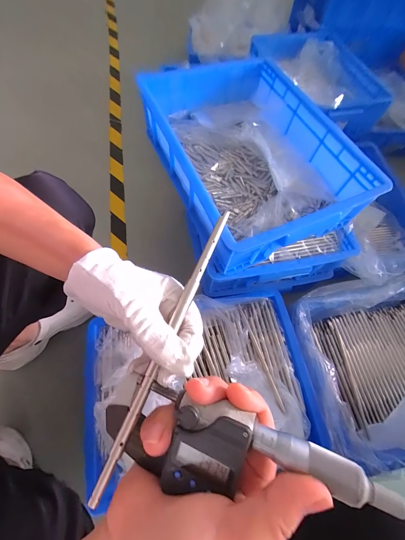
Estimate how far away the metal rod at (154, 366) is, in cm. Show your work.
Edges: (225, 211), (90, 509)
Physical size ≈ 23.6 cm
Size in pixels = √((225 − 90)² + (509 − 211)²) = 327 px
Focal length ≈ 240 px
Depth = focal length × physical size ÷ size in pixels = 240 × 23.6 ÷ 327 = 17.3 cm
